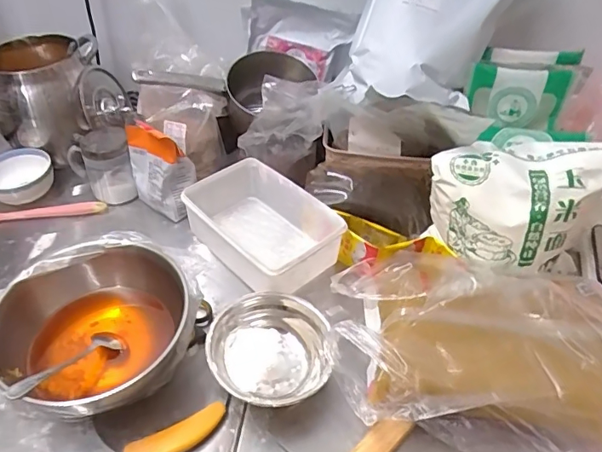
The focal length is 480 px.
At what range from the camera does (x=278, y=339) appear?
24.13 inches

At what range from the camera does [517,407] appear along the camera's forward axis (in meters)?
0.499

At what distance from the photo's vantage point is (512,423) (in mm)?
512

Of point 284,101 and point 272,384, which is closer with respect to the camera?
point 272,384

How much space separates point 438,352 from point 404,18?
439 mm

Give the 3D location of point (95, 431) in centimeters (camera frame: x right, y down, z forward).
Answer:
(-22.4, 22.4, 51.2)

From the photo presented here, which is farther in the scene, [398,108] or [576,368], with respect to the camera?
[398,108]

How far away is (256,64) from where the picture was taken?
789 mm

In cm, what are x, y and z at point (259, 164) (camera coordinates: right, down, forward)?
(-6.5, -9.6, 74.7)

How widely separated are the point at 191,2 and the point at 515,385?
726mm

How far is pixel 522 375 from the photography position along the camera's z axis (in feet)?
1.682

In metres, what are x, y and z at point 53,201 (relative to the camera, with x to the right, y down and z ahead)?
(-0.408, -0.040, 0.768)

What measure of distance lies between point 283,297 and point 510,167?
317 mm

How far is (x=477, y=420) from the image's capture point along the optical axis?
536 mm

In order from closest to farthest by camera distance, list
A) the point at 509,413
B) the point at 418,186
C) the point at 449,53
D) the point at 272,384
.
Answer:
the point at 509,413 → the point at 272,384 → the point at 449,53 → the point at 418,186

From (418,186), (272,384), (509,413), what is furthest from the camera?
(418,186)

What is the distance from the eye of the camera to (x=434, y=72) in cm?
68.4

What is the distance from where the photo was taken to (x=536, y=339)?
53.3cm

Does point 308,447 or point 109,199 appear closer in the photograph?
point 308,447

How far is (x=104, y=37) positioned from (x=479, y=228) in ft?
2.338

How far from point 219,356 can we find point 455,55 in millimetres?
503

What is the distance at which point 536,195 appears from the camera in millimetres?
585
